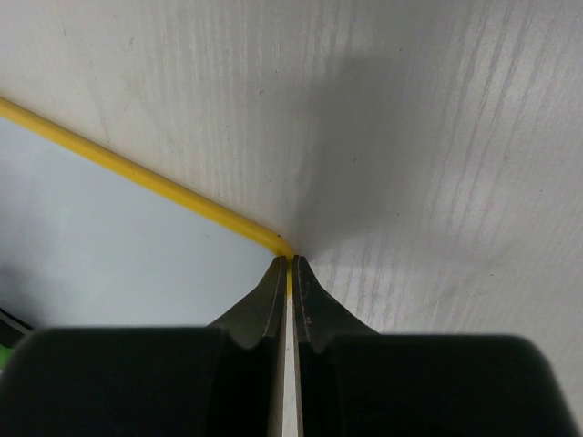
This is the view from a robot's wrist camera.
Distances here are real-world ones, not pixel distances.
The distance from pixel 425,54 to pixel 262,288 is 8.3 cm.
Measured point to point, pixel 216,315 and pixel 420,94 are 14.2 cm apart.
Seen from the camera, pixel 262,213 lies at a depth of 14.6 cm.
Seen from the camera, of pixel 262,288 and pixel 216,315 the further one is pixel 216,315.
